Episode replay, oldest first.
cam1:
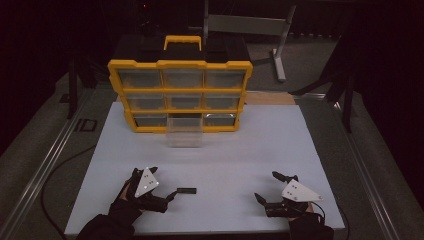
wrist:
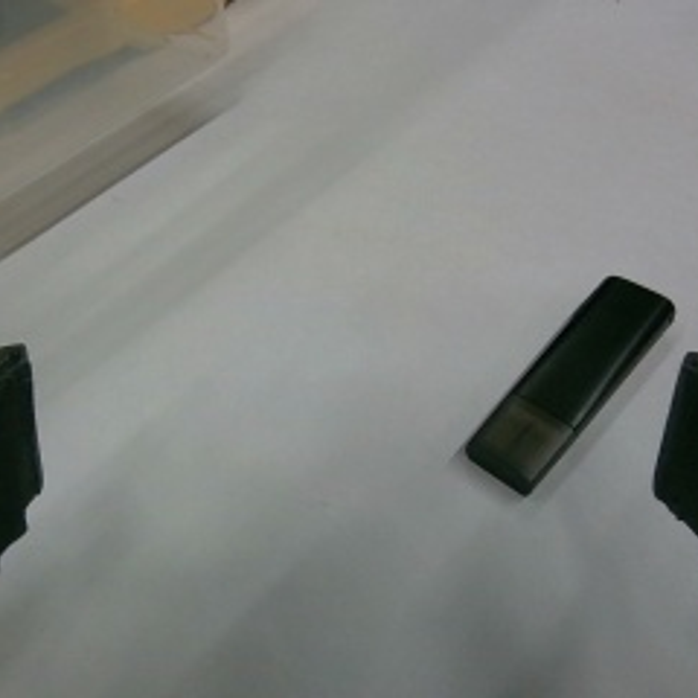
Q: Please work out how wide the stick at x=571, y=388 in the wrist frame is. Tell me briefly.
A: I'd say 0.017 metres.
